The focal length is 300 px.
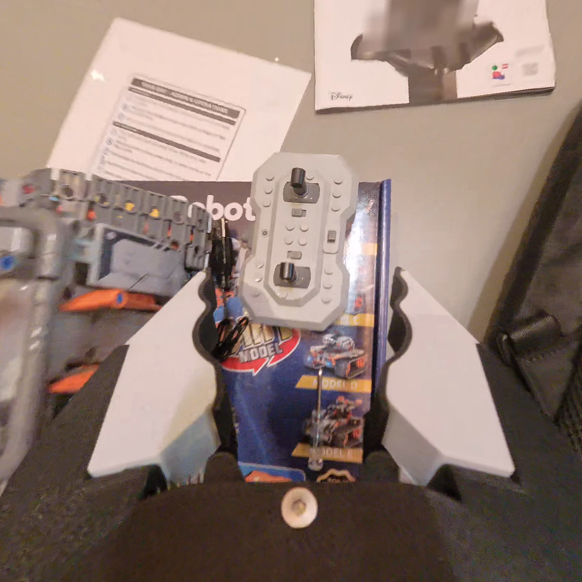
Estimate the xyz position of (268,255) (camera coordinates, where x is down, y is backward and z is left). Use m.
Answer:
(-0.020, -0.175, 0.012)

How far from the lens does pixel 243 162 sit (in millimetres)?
285

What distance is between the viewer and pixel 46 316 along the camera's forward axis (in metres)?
0.102

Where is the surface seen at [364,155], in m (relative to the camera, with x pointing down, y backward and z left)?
(-0.119, -0.268, -0.066)

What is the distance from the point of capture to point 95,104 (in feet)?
1.040

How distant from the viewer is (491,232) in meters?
0.243

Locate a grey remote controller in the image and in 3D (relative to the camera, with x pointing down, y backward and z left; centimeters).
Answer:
(299, 241), at (-2.8, -17.1, -0.6)

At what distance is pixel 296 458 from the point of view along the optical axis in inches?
7.55

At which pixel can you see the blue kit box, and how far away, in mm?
(318,380), 194 mm

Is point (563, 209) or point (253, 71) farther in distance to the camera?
point (253, 71)

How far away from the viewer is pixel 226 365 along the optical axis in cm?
20.5

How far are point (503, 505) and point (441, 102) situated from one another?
305 mm

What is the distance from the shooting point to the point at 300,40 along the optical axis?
0.952 feet

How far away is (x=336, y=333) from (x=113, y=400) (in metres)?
0.144

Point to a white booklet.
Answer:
(431, 22)

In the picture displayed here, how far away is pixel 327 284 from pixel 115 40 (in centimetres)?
35.2

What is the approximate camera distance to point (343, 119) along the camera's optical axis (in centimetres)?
27.4

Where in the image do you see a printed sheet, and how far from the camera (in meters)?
(176,121), 0.301 meters

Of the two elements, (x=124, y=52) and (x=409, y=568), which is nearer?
(x=409, y=568)

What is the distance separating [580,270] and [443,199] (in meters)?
0.112

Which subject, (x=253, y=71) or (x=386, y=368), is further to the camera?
(x=253, y=71)
